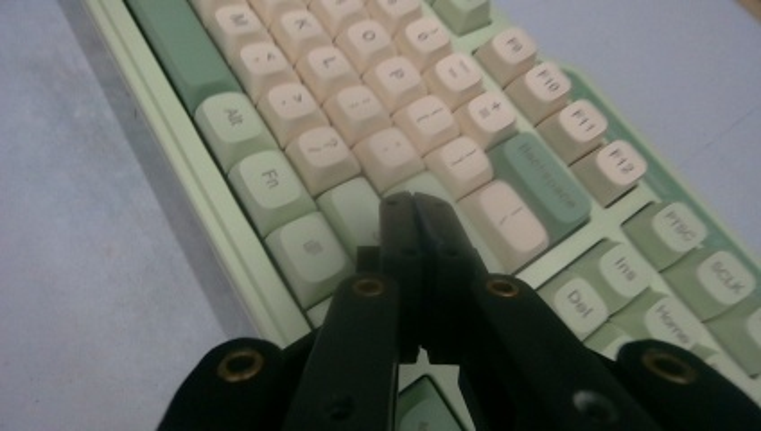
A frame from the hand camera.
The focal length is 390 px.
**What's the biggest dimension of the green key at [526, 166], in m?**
0.034 metres.

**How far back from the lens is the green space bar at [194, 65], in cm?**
12.1 centimetres.

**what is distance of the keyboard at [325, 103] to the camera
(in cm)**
12.7 centimetres.

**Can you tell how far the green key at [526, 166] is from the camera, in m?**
0.125 metres.

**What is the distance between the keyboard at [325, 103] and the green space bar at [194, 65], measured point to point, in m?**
0.042 metres.

